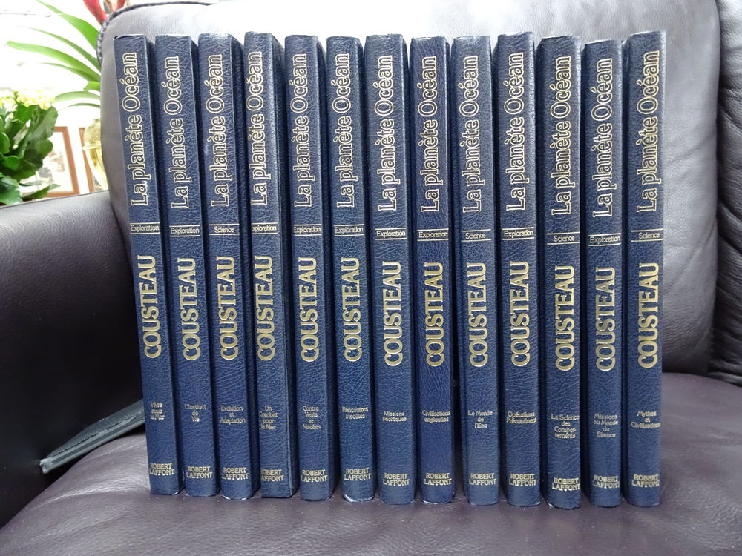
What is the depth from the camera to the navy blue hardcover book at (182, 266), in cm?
42.3
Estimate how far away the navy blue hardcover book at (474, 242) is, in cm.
41.8
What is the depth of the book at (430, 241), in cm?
41.9
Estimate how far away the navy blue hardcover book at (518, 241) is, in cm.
41.7
